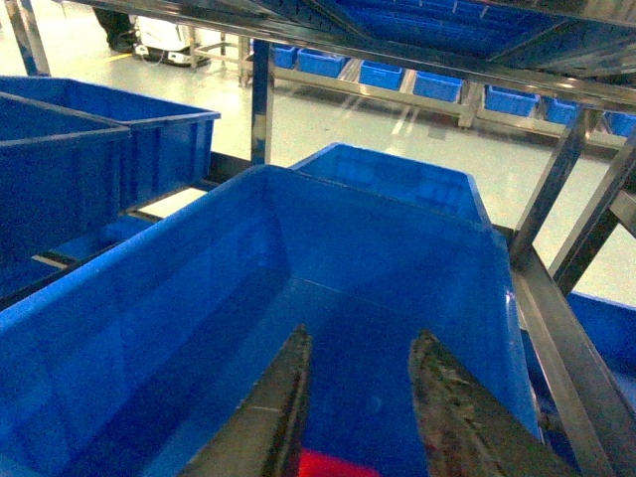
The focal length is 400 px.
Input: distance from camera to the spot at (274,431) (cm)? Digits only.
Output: 6.5
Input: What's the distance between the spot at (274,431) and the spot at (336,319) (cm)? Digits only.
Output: 48.5
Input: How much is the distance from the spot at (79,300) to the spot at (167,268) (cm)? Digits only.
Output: 10.2
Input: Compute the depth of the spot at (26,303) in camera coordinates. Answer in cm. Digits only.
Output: 25.0
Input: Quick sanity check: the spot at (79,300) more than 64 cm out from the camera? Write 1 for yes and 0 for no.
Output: 0
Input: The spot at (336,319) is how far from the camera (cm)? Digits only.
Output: 54.5
